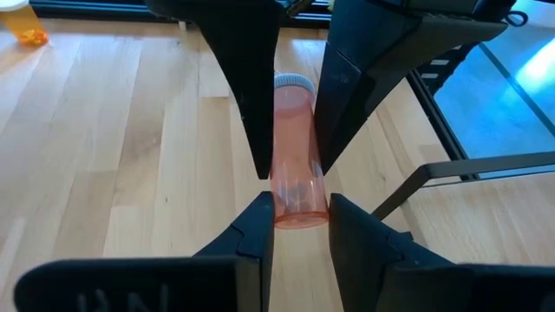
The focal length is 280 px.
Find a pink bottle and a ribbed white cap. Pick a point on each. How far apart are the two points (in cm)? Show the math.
Pink bottle: at (296, 174), depth ≈ 11.0 cm
Ribbed white cap: at (286, 79), depth ≈ 12.6 cm
Gap in the image plane ≈ 4.2 cm
Depth gap = 12.6 − 11.0 = 1.6 cm
Total distance = √(gap in the image plane² + depth gap²) = √(4.2² + 1.6²) = 4.5 cm
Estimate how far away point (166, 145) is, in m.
0.37
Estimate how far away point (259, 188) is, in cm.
35.7
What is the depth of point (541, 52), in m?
2.21
